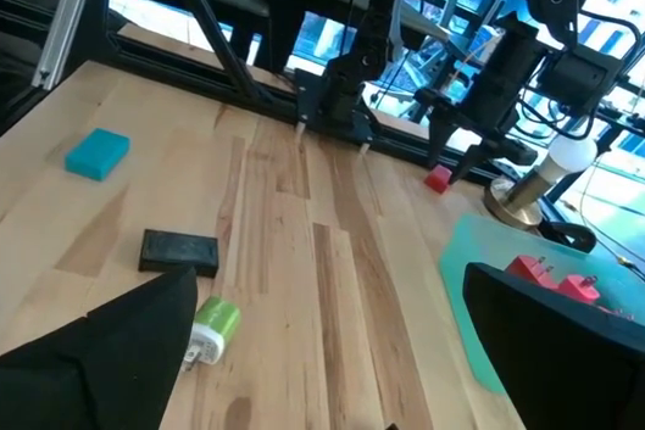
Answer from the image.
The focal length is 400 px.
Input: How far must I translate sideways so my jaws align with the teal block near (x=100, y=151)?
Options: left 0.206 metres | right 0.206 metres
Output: left 0.206 metres
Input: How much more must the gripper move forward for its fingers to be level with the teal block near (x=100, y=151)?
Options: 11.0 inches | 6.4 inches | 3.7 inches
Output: 11.0 inches
